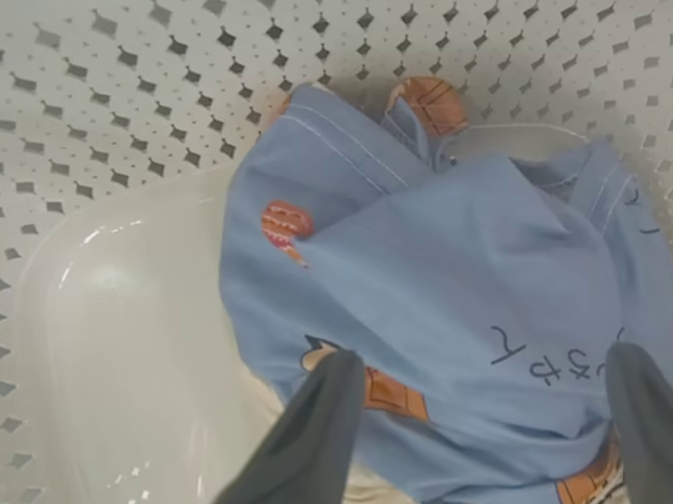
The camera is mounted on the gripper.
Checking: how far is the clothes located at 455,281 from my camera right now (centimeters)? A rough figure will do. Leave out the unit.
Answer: 18
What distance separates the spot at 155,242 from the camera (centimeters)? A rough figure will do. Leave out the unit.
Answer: 30
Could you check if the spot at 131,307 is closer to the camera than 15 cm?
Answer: no
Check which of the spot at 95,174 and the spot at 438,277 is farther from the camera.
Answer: spot at 95,174
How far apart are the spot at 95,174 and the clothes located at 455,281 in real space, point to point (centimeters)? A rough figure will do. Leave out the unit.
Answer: 16
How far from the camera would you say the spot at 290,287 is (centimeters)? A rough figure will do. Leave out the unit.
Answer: 20
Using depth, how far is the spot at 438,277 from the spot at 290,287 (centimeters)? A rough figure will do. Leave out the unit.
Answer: 5
